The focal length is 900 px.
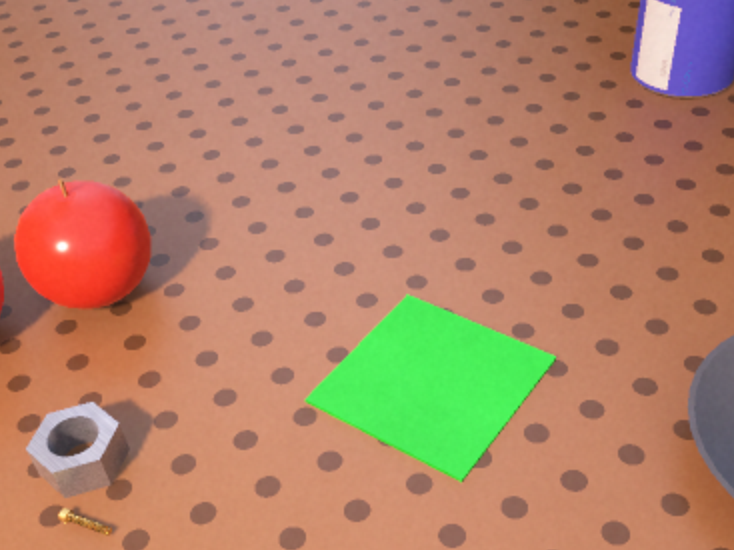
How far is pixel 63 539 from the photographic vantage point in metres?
0.409

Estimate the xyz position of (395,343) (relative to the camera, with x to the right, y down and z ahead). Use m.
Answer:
(0.015, 0.037, 0.488)

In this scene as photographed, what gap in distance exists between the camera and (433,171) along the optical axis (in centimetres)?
61.3

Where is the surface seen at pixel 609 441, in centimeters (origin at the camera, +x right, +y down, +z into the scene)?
(11.7, 8.0, 42.9)

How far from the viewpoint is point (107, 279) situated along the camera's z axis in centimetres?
49.6

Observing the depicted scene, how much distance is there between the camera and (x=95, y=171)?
2.108ft

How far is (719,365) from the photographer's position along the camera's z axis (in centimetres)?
43.6

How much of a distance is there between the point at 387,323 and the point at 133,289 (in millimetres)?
148

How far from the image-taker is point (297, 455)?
43.7 centimetres

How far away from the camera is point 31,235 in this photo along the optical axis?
19.30 inches

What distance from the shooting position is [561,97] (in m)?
0.673

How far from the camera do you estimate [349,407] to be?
17.92 inches

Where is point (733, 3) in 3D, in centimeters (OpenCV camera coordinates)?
(24.3, -18.0, 61.0)
